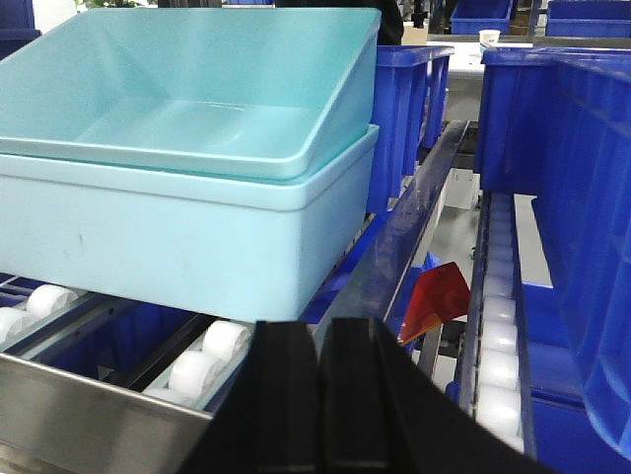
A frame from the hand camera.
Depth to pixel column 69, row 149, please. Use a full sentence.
The depth of pixel column 69, row 149 is 322mm.

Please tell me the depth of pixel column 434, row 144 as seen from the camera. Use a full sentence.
In camera coordinates, pixel column 434, row 144 has a depth of 807mm.

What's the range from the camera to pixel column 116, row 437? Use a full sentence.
Pixel column 116, row 437 sits 249mm from the camera.

